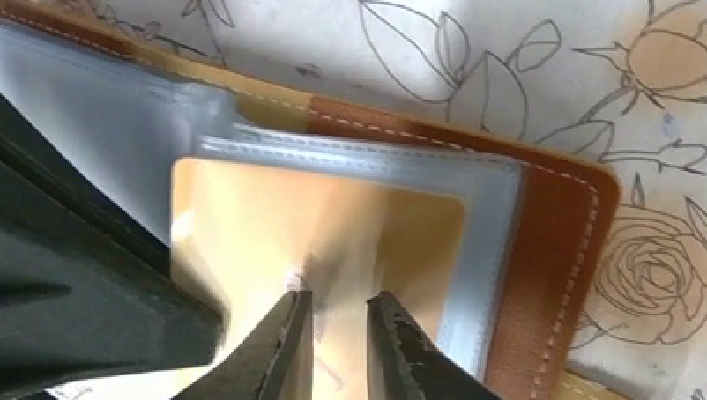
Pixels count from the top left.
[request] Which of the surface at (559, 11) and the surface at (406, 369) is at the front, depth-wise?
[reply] surface at (406, 369)
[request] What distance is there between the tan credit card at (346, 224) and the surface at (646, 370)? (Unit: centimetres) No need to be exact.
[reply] 6
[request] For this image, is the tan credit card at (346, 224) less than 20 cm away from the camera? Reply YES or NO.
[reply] YES.
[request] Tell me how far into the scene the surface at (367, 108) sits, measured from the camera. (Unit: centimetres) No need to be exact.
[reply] 15
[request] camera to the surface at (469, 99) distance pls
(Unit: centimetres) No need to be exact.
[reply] 14
